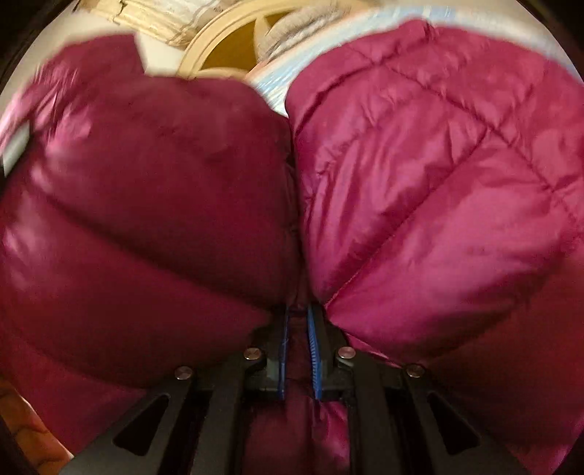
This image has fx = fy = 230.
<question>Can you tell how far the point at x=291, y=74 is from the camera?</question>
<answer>about 17.3in</answer>
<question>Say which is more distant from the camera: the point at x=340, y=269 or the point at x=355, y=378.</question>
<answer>the point at x=340, y=269</answer>
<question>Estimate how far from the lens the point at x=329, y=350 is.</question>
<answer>about 3.1in</answer>
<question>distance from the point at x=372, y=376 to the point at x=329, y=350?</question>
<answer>about 0.8in</answer>
